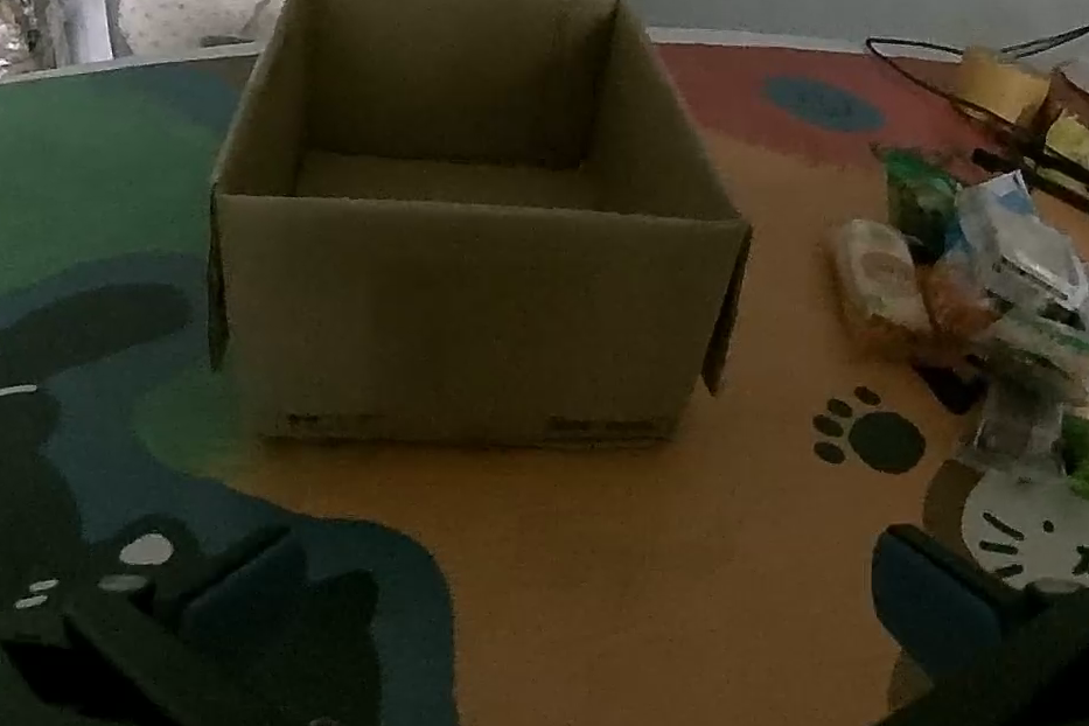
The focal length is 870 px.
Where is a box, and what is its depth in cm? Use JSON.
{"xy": [473, 245], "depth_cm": 24.1}
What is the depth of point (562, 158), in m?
0.45
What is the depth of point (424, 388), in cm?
27.3
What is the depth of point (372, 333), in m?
0.26
